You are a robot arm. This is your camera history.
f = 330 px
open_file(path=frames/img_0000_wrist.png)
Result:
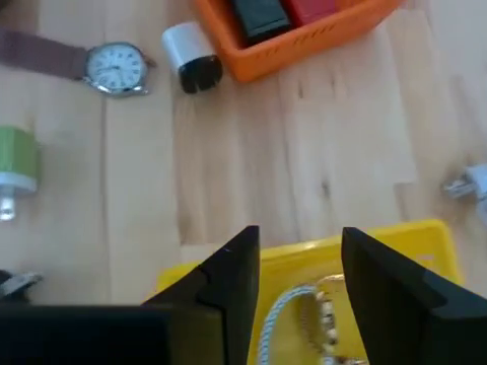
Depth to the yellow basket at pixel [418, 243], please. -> 0.179 m
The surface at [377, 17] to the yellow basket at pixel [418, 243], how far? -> 0.162 m
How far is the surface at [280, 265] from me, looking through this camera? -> 0.209 m
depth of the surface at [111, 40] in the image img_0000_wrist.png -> 0.245 m
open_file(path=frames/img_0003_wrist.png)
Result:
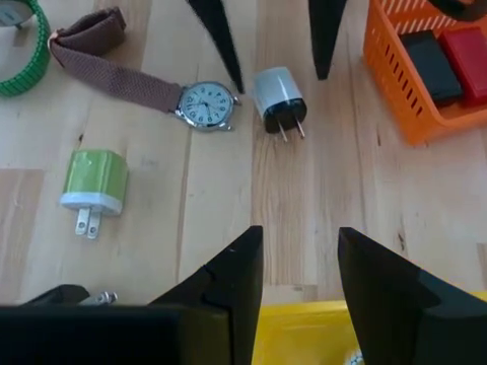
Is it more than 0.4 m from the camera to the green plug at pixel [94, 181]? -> No
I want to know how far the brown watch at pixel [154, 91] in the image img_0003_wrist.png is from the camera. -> 0.250 m
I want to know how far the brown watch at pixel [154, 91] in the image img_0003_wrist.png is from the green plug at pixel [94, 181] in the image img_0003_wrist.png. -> 0.086 m
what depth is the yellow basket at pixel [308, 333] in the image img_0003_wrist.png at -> 0.196 m
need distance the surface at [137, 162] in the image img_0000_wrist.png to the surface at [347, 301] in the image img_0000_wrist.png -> 0.167 m
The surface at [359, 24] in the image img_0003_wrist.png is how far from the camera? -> 0.274 m
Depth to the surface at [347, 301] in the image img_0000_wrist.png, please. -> 0.212 m
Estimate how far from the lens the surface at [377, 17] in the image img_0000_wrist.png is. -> 0.230 m
